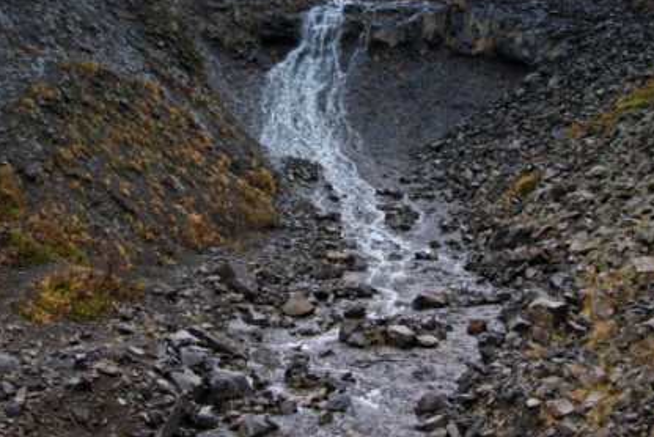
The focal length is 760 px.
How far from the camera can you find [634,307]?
611 inches

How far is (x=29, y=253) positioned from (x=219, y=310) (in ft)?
16.6

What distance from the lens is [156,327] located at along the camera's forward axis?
18.5m

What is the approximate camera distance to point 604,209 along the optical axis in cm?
2239

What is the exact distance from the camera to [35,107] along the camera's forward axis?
24.1 m

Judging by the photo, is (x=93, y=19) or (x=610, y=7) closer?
(x=93, y=19)

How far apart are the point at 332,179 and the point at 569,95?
1200 centimetres

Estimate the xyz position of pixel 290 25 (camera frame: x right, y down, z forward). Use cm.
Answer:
(-236, -1232, 4786)

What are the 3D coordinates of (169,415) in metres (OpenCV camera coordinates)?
(-3.02, 3.75, 14.92)

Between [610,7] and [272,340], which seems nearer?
[272,340]

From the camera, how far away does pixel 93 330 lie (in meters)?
17.5

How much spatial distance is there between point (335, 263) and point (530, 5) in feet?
88.9

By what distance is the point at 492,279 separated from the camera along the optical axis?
23868mm

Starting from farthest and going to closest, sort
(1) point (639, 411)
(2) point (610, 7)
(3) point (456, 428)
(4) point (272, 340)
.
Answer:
(2) point (610, 7) → (4) point (272, 340) → (3) point (456, 428) → (1) point (639, 411)

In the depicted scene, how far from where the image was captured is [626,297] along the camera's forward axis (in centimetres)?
1631

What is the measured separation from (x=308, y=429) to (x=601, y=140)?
59.4 ft

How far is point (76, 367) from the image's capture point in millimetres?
15304

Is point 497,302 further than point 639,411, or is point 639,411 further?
point 497,302

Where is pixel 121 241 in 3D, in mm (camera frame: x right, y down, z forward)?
(-5960, 637, 22239)

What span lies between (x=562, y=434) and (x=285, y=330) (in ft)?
30.2

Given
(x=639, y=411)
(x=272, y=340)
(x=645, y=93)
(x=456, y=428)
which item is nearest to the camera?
(x=639, y=411)

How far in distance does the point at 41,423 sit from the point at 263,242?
13948 mm

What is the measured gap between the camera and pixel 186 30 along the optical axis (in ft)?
125
